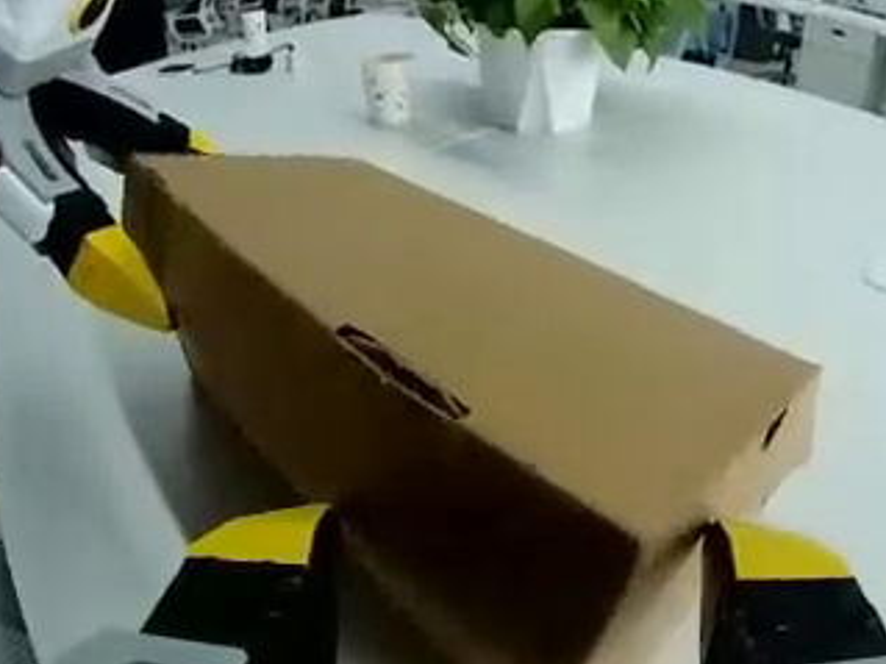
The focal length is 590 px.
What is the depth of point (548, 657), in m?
0.094
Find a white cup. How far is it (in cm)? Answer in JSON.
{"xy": [384, 73], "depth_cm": 69.3}
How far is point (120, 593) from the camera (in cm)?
18.4
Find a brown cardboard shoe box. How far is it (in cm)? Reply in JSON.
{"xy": [526, 432], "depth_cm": 10.4}
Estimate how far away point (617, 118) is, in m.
0.755
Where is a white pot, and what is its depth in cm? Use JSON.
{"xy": [537, 84], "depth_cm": 65.1}
